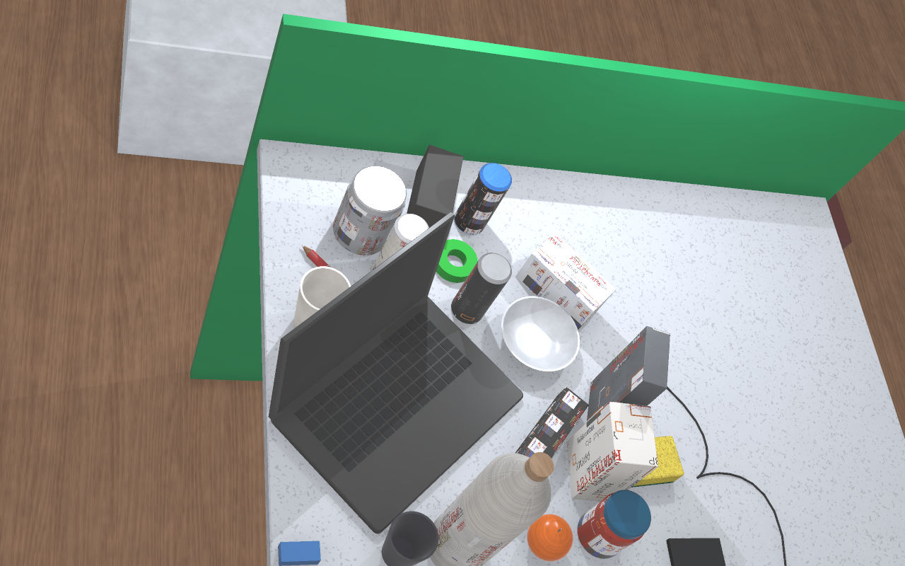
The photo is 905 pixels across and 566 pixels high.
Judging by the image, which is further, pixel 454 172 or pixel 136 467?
pixel 136 467

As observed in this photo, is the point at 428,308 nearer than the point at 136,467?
Yes

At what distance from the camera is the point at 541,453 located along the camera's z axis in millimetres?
1238

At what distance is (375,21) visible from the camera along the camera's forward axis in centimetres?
319.9

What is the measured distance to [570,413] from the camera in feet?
5.260

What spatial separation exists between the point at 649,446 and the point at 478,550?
0.288 m

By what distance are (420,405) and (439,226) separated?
26.6 centimetres

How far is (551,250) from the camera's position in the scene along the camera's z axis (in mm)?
1698

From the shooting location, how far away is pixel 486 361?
5.355 feet

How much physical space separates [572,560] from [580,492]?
0.096m

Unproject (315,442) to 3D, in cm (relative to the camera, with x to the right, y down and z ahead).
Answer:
(-18.8, 21.9, 148.2)

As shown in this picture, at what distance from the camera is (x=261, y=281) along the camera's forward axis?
1.609 m

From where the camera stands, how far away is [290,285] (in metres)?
1.606

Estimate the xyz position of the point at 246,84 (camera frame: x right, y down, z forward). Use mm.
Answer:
(-481, -463, 2522)

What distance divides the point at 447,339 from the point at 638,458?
1.128 ft

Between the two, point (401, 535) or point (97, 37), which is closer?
point (401, 535)

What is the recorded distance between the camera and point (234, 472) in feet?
7.825
